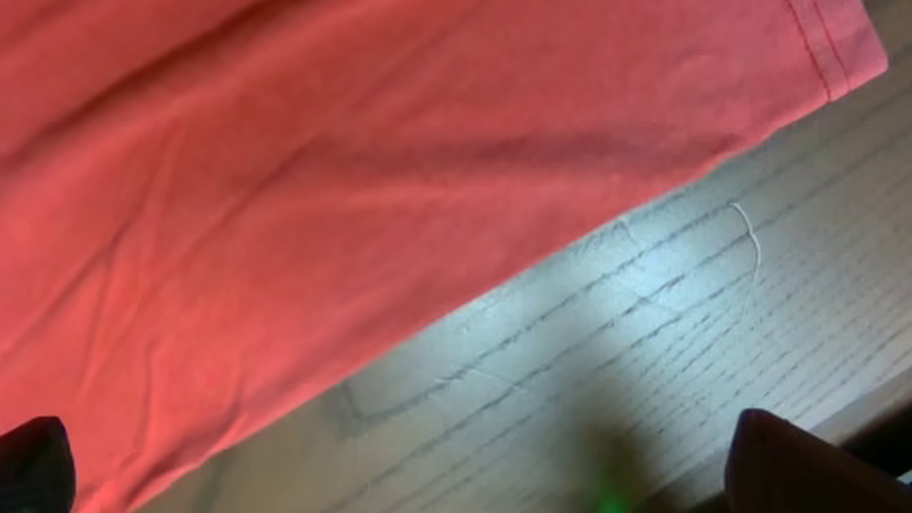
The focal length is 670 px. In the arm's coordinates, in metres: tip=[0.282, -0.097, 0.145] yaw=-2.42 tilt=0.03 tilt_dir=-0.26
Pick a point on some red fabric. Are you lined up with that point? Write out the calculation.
Red fabric: at (187, 111)
Going straight down, the gripper lands at: (404, 148)
Gap right in the picture ≈ -0.078 m
Gap up in the picture ≈ 0.013 m
Picture right, in the arm's axes = (cos(yaw), sin(yaw)) = (cos(-2.42), sin(-2.42)) = (-0.751, -0.661)
Picture up, in the arm's axes = (-sin(yaw), cos(yaw)) = (0.661, -0.751)
Move = gap right × picture right + gap up × picture up = -0.078 × (-0.751, -0.661) + 0.013 × (0.661, -0.751) = (0.067, 0.042) m
Target = tip + move = (0.282, -0.097) + (0.067, 0.042) = (0.349, -0.055) m
Distance to move = √(0.067² + 0.042²) = 0.079 m
Lined up (within 0.02 m)? 0.079 ≥ 0.02, so no
